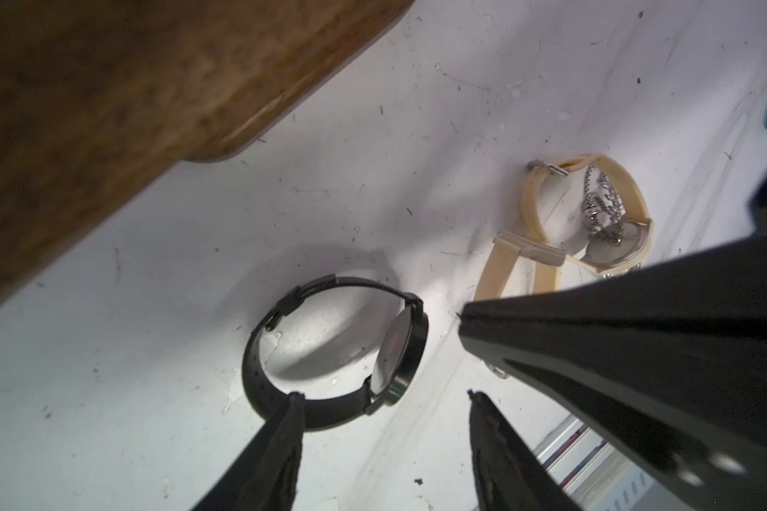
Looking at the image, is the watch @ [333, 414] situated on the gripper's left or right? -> left
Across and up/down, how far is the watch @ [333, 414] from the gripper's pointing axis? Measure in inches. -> left by 1.0 inches; down by 1.5 inches
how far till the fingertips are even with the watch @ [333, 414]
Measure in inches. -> approx. 1.0 inches
